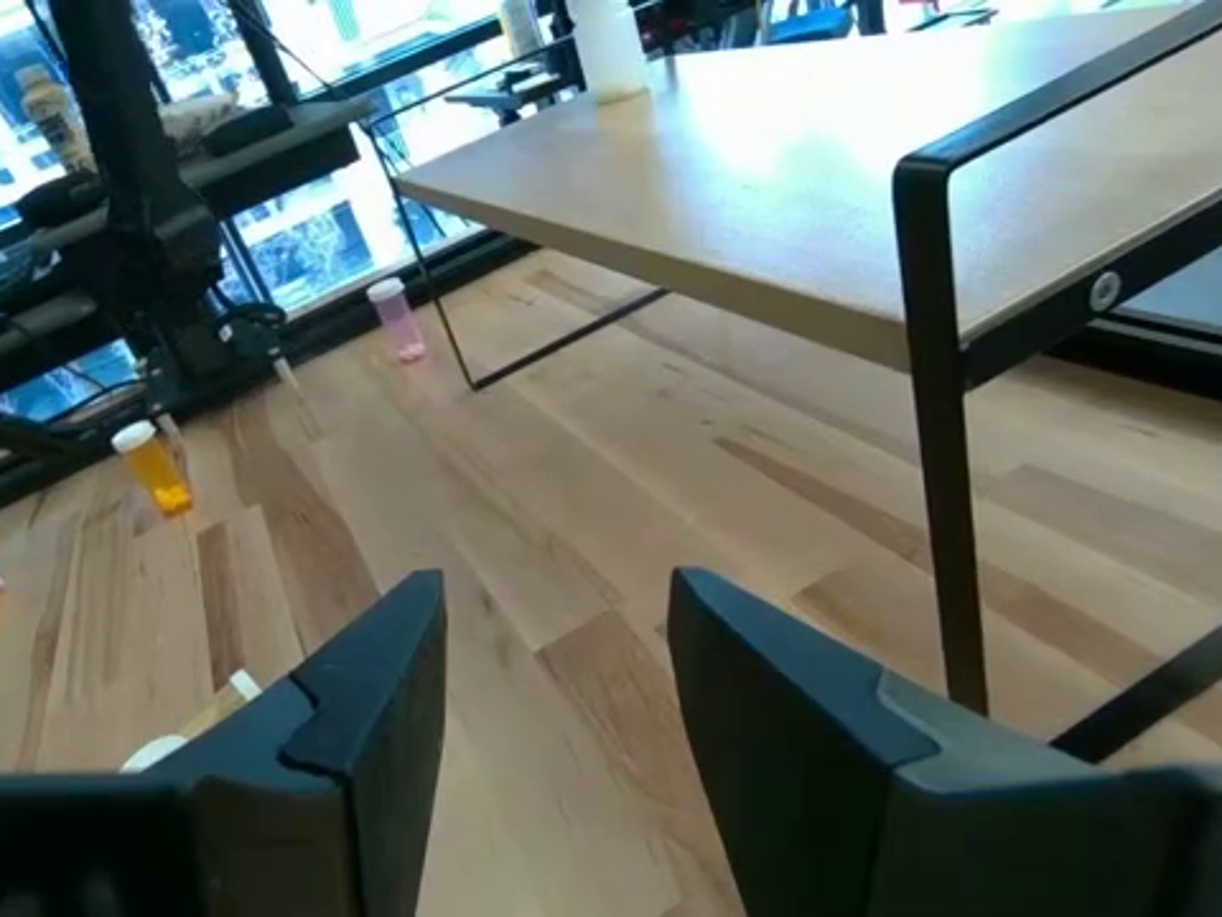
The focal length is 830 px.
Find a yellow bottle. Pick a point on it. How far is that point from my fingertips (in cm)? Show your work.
Where the fingertips would meet: pixel (573, 599), depth ≈ 10.9 cm
Yellow bottle: pixel (138, 444), depth ≈ 54.2 cm
Ahead = object depth - fingertip depth = 54.2 - 10.9 = 43.3 cm
Right of the fingertips ≈ -24.4 cm
Down from the fingertips ≈ -2.8 cm
Straight-line distance = sqrt(ahead^2 + right^2 + down^2) = sqrt(43.3^2 + (-24.4)^2 + (-2.8)^2) = 49.8 cm
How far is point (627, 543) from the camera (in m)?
0.366
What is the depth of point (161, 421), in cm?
68.6
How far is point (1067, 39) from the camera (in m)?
0.274
